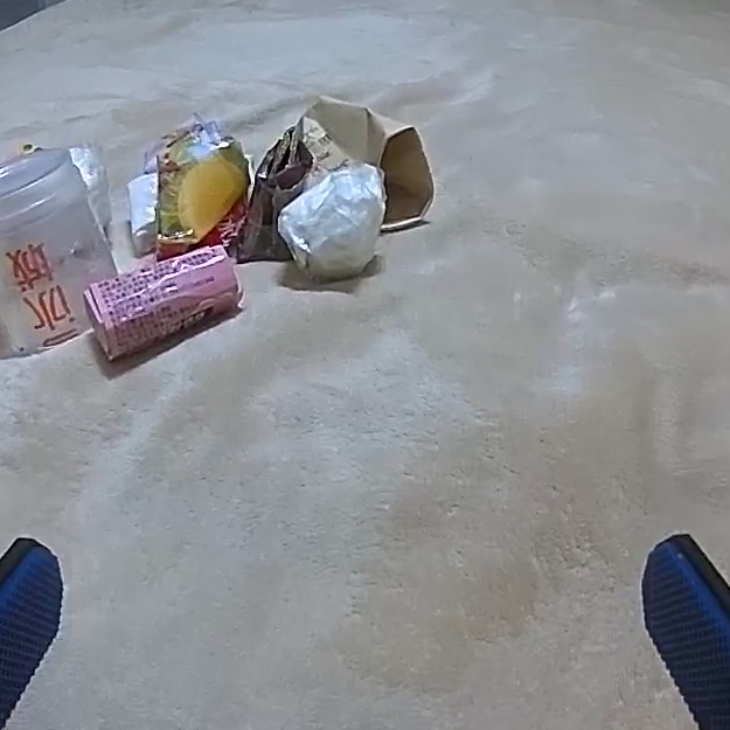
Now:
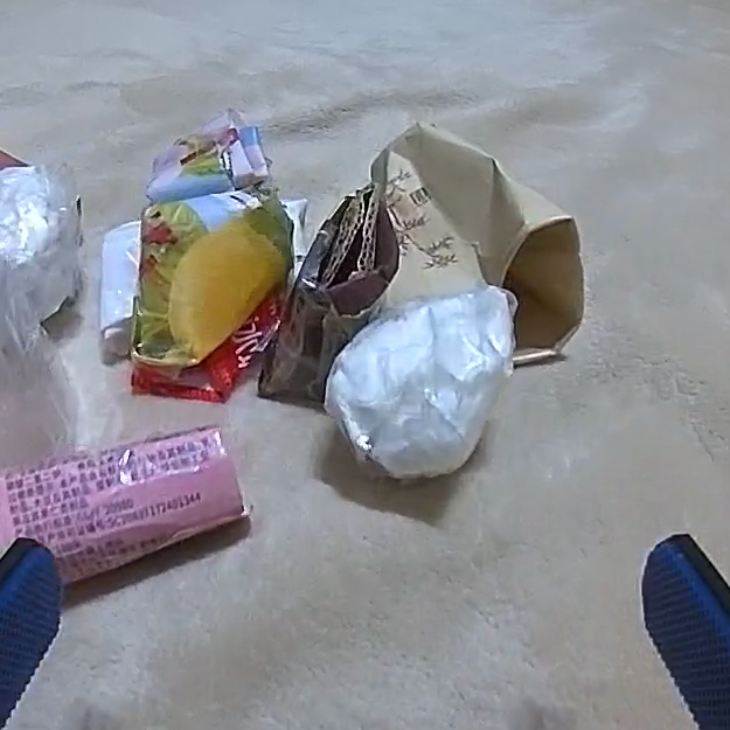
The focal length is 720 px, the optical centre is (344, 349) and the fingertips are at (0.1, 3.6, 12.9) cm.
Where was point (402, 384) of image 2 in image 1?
[319, 209]
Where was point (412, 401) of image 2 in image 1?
[327, 216]
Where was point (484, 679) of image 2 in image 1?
[390, 361]
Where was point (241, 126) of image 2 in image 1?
[203, 122]
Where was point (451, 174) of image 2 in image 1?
[342, 122]
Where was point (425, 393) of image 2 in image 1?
[333, 210]
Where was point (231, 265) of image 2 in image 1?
[214, 182]
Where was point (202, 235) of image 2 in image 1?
[195, 164]
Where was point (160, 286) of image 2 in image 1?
[172, 197]
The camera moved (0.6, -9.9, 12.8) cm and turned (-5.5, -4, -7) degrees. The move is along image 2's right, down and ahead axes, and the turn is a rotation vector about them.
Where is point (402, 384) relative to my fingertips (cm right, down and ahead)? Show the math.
Match in image 1: (319, 209)
Lens distortion: small
Corrected for the turn = (319, 209) rotated by (5.5, 4, 7) degrees = (391, 137)
Shift in y = 137 - 384 = -247 px
Pixels from centre = 137 - 349 = -212 px
Depth = (focal length * move down - pixels from centre * move ahead) / shift = (720 * (-9.9) - (-212) * 12.8) / (-247) = (-7128 - (-2713.6)) / (-247) = -4414.4 / (-247) = 17.9 cm
Right of the camera = (x - centre x) * depth / focal length = (402 - 344) * 17.9 / 720 = 1.4 cm
Down from the camera = (y - centre y) * depth / focal length = (384 - 349) * 17.9 / 720 = 0.9 cm
From the fingertips = (right, down, depth) - fingertips = (1.4, 0.9, 17.9) - (0.1, 3.6, 12.9) = (1.3, -2.7, 5.0) cm
Would the fingertips close on that exact spot? no
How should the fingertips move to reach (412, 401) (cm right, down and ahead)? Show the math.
Match in image 1: (327, 216)
Lens distortion: small
Corrected for the turn = (327, 216) rotated by (5.5, 4, 7) degrees = (398, 145)
Shift in y = 145 - 401 = -256 px
Pixels from centre = 145 - 349 = -204 px
Depth = (focal length * move down - pixels from centre * move ahead) / shift = (720 * (-9.9) - (-204) * 12.8) / (-256) = (-7128 - (-2611.2)) / (-256) = -4516.8 / (-256) = 17.6 cm
Right of the camera = (x - centre x) * depth / focal length = (412 - 344) * 17.6 / 720 = 1.7 cm
Down from the camera = (y - centre y) * depth / focal length = (401 - 349) * 17.6 / 720 = 1.3 cm
From the fingertips = (right, down, depth) - fingertips = (1.7, 1.3, 17.6) - (0.1, 3.6, 12.9) = (1.6, -2.3, 4.7) cm
Would the fingertips close on that exact spot? no
